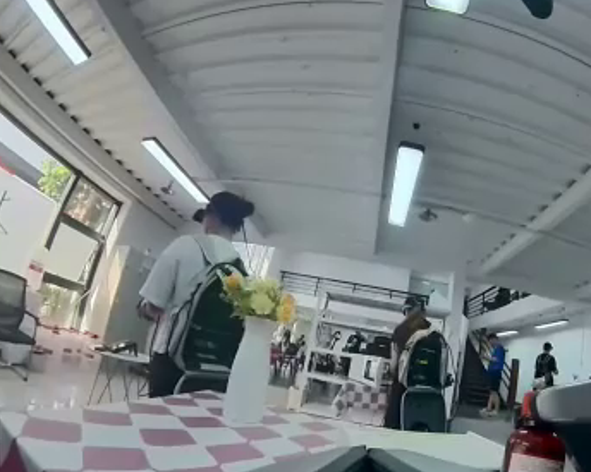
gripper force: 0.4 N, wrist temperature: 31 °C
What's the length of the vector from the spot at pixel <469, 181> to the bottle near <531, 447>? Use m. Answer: approx. 2.92 m
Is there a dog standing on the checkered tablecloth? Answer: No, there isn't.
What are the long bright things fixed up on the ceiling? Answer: Ceiling lights
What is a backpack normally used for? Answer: Carrying belongings
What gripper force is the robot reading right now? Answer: The gripper force is 0.4 N.
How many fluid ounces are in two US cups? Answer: Two US cups hold 16 US fluid ounces.
